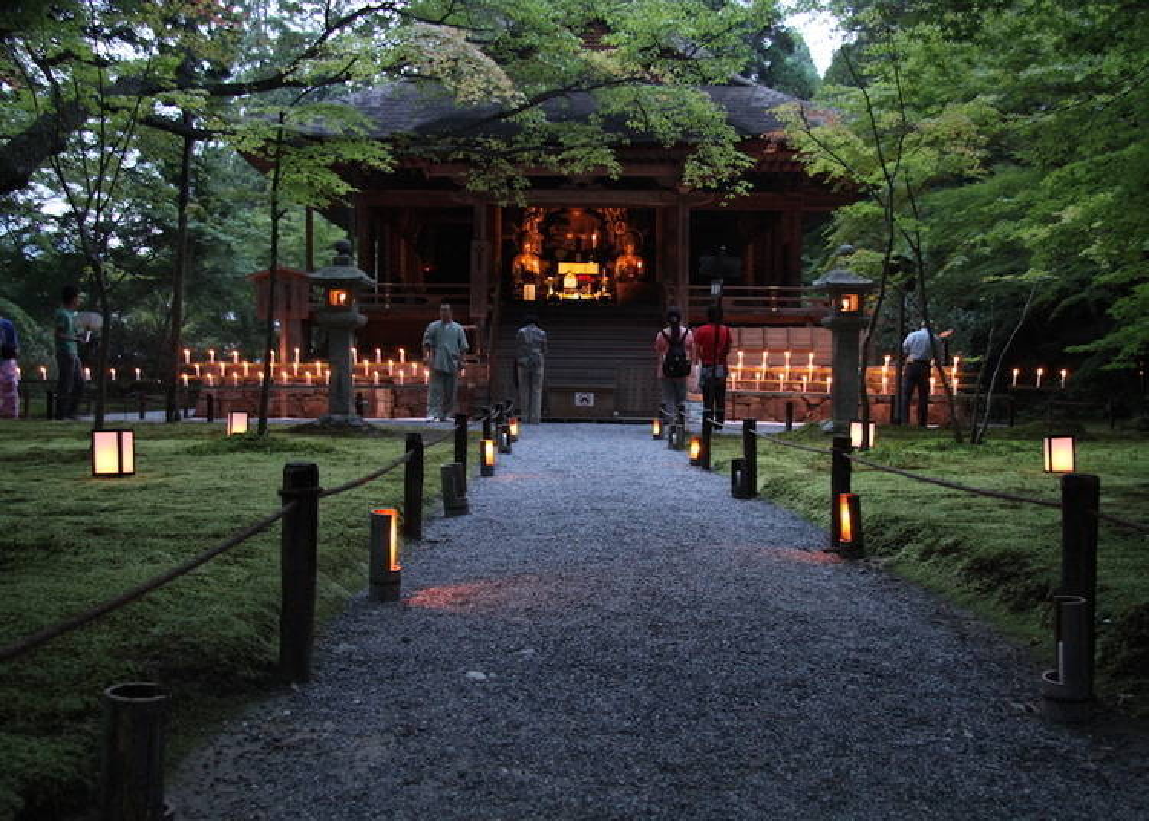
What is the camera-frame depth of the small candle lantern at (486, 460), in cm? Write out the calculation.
Edge pixels: (487, 439), (487, 476)
Real size parallel to the image plane: about 38.7 cm
Size in pixels = 476 - 439 = 37 px
Focal length: about 910 px
Distance = focal length * real size / size in pixels = 910 * 38.7 / 37 = 951.8 cm
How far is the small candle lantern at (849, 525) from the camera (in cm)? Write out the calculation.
Edge pixels: (849, 492), (849, 557)
Real size parallel to the image plane: about 40.0 cm
Size in pixels = 557 - 492 = 65 px
Distance = focal length * real size / size in pixels = 910 * 40.0 / 65 = 560.0 cm
